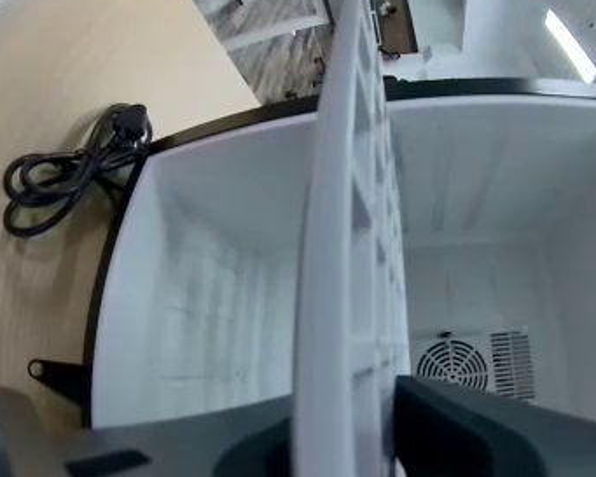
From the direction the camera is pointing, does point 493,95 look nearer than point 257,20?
Yes

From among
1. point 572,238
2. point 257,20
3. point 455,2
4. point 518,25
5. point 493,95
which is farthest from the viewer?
point 455,2

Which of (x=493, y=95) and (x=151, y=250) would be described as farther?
(x=151, y=250)

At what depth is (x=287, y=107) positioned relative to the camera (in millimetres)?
189

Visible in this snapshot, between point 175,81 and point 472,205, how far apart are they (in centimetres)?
40.2

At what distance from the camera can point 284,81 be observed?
2.312 metres

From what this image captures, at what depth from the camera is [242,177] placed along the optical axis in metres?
0.234

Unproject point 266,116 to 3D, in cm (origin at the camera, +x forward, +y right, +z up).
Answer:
(19.4, -2.7, 9.0)

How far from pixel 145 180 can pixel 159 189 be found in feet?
0.048

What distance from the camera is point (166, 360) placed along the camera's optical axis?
227 millimetres

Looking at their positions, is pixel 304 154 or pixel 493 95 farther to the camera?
pixel 304 154

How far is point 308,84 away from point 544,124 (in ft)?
10.329

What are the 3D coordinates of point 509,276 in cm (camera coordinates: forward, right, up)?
(24.5, 24.8, -4.7)

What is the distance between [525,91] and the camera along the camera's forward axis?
0.385 feet

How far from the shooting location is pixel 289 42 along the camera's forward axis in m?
2.446

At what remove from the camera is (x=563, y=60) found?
174.4 cm

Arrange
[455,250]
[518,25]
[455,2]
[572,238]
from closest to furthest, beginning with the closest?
[572,238] → [455,250] → [518,25] → [455,2]

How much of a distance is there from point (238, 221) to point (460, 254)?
0.866ft

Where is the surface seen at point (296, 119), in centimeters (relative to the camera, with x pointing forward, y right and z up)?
(18.1, -0.4, 8.2)

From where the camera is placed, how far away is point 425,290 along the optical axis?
286 millimetres

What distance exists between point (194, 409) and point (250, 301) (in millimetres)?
140

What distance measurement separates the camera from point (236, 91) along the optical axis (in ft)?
1.519

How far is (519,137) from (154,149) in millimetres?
309
